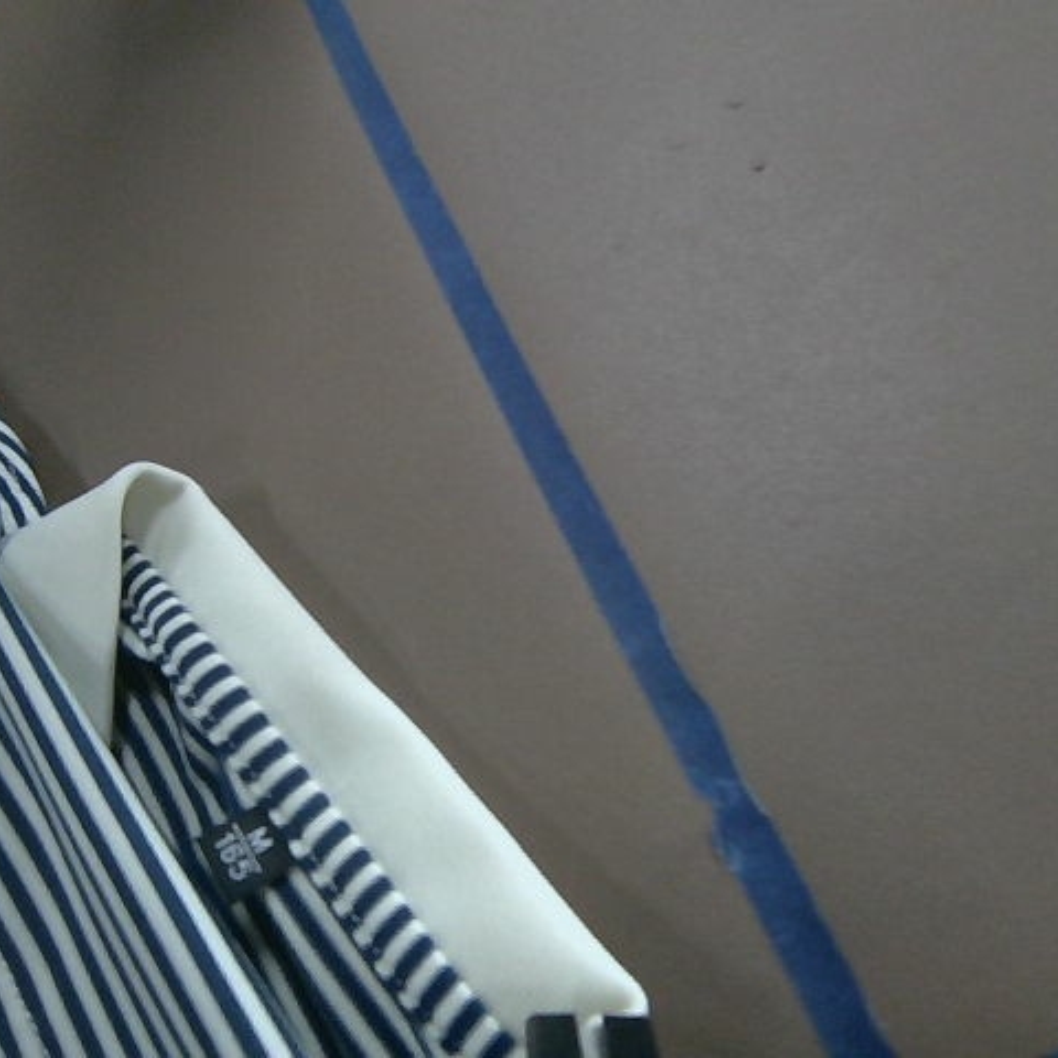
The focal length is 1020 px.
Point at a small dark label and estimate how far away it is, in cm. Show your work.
Position in the image: (247, 854)
Edge pixels: (229, 820), (262, 887)
Size in pixels = sqrt((262 - 229)^2 + (887 - 820)^2) = 75 px
True size: about 1.3 cm
Depth = focal length * true size / size in pixels = 1020 * 1.3 / 75 = 17.7 cm
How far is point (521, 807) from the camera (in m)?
0.20
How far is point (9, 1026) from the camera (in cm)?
16.9
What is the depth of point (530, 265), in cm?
25.0
